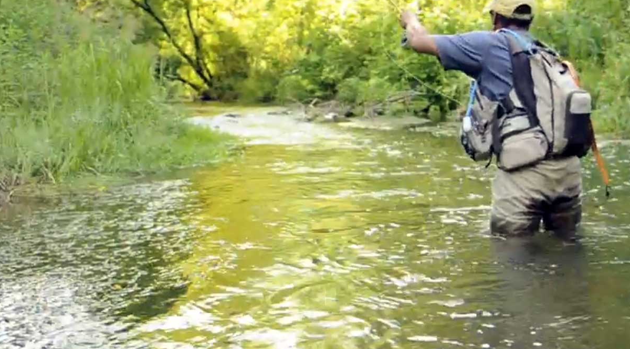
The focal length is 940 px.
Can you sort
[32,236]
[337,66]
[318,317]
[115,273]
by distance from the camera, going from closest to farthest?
[318,317] < [115,273] < [32,236] < [337,66]

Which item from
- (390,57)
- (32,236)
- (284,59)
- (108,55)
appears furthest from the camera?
(284,59)

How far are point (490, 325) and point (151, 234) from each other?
2911 mm

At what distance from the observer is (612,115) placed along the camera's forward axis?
11.8 metres

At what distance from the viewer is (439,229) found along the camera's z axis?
610cm

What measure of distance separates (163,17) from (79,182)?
19.3 metres

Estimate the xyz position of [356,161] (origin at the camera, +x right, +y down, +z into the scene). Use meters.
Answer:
(0.45, -0.14, 10.20)

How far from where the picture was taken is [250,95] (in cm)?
2666

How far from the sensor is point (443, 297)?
4.38m

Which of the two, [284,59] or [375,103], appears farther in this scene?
[284,59]

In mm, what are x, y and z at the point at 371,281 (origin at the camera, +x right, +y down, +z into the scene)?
(286, 539, 4776)

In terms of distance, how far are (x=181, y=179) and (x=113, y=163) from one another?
0.77m

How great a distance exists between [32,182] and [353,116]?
10456mm

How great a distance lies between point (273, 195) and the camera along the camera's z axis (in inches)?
306

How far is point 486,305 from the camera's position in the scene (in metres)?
4.22

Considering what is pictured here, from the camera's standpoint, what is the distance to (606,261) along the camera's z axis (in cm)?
504

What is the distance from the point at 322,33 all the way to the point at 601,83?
37.5 feet

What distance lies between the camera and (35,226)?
6.49 meters

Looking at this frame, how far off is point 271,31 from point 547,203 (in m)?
22.3

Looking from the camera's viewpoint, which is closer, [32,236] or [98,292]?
[98,292]

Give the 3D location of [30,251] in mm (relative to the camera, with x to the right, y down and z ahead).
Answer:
(-1711, 464, 5687)

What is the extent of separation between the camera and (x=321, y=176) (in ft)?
29.2

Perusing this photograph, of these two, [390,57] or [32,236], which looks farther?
[390,57]
